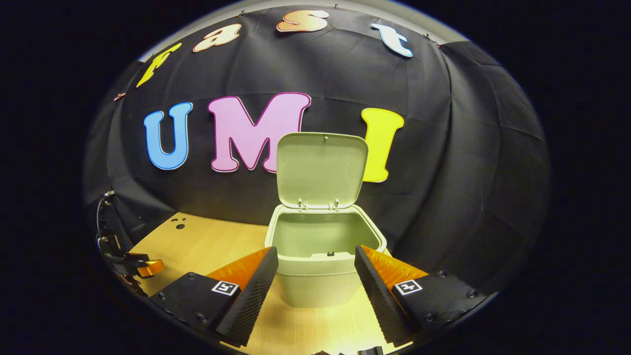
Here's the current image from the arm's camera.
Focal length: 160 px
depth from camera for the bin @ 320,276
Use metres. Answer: About 0.206 meters.
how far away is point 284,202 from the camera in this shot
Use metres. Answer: About 0.357 meters.
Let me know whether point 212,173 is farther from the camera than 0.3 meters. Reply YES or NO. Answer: YES.
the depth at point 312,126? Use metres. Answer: About 0.463 meters.
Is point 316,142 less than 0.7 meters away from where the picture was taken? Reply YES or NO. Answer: YES.
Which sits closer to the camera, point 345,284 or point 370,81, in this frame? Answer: Point 345,284.
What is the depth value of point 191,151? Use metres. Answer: About 0.456 meters.
